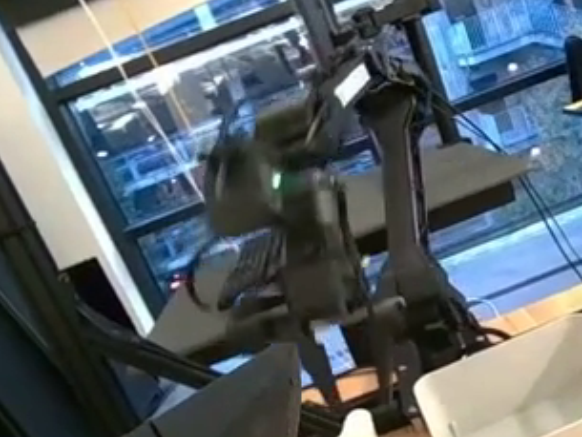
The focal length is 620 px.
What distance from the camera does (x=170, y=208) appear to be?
390.2cm

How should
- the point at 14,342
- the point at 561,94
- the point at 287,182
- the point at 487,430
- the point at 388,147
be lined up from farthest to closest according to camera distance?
the point at 561,94 > the point at 14,342 > the point at 388,147 > the point at 487,430 > the point at 287,182

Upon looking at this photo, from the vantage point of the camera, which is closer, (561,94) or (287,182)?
(287,182)

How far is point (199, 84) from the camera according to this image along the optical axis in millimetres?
3735

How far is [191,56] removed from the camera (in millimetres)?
3699

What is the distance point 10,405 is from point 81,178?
4.811 feet

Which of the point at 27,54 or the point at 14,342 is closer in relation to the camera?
the point at 14,342

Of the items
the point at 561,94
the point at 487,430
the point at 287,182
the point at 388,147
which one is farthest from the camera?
the point at 561,94

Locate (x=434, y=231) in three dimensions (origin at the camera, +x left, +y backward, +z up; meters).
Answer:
(-0.257, -1.071, -0.023)

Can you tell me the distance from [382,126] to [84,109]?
339.0cm

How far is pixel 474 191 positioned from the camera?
105.5cm

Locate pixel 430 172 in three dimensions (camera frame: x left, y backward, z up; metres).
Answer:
(-0.303, -1.302, 0.099)

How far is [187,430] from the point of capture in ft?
0.235

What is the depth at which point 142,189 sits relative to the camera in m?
3.903

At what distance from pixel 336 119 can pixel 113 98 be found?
3.485m

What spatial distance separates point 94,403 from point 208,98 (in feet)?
10.417

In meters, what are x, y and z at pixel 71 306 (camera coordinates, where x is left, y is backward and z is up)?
(0.223, -0.687, -0.093)

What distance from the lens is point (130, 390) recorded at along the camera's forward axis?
732mm

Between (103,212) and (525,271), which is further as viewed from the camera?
(103,212)

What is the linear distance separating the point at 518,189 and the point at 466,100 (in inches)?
103.97

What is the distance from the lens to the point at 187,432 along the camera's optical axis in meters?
0.071

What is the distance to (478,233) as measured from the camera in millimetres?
3564

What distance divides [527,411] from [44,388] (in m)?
2.788
